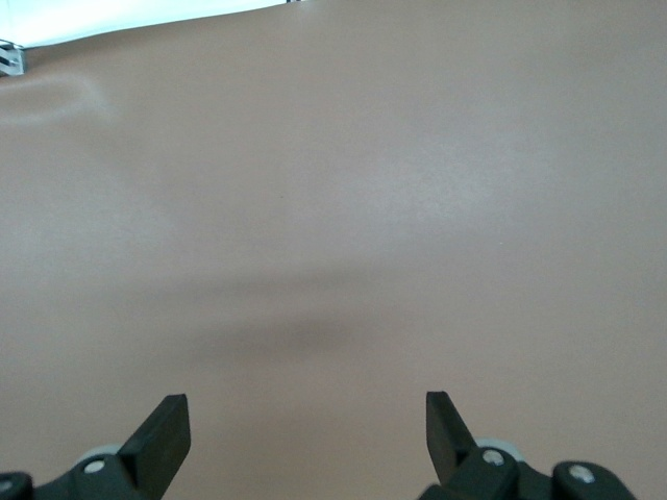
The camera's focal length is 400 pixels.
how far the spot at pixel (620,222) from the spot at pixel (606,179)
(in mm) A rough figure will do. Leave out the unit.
65
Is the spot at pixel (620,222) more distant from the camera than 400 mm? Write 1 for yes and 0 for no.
1
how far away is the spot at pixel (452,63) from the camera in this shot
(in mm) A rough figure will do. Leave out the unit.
584
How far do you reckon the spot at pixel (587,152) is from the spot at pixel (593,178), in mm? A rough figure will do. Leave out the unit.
38
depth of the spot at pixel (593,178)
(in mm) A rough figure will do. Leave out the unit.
575
